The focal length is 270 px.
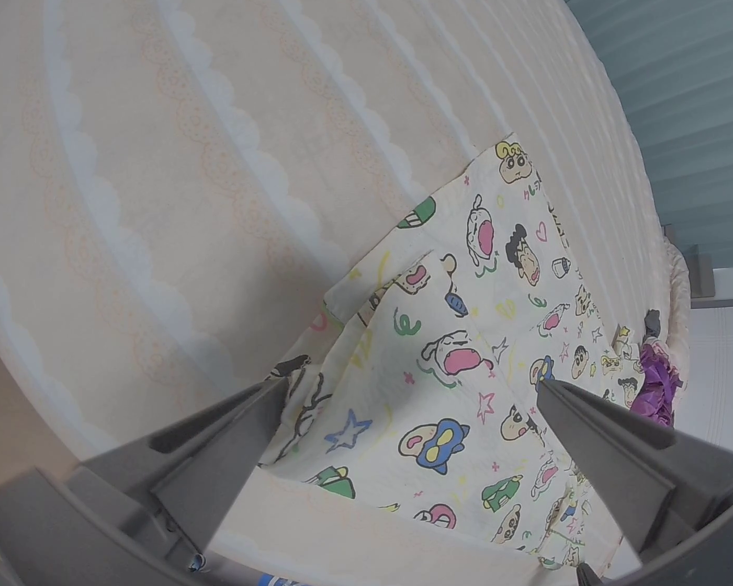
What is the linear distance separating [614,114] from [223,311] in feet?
3.355

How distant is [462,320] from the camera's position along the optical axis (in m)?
0.179

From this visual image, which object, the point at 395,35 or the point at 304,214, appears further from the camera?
the point at 395,35

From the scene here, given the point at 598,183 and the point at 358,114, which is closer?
the point at 358,114

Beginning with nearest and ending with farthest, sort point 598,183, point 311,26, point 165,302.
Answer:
point 165,302
point 311,26
point 598,183

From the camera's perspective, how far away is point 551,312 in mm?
244

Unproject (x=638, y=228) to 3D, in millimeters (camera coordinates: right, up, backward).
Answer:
(726, 152, -492)

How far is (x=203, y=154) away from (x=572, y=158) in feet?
1.455

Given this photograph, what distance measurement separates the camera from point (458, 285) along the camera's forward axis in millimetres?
181

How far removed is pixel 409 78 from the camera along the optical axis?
16.7cm

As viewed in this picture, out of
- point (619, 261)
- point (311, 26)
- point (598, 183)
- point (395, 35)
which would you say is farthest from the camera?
point (619, 261)

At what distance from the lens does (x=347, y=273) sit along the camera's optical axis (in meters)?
0.151

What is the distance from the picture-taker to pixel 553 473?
24.9 centimetres

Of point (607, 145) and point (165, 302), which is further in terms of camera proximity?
point (607, 145)

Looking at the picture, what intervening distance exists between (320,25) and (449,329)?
0.230 meters

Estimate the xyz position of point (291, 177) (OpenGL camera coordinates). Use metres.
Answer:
(-0.041, 0.060, -0.136)

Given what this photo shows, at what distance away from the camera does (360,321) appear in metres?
0.143

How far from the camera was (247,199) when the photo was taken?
12.7 cm

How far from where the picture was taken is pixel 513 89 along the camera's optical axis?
231mm

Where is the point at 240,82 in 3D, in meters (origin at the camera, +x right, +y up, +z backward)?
(-0.075, 0.113, -0.119)

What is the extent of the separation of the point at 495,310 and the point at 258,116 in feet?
0.688

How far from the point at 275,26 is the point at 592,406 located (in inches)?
9.75

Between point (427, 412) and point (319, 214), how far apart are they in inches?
5.25
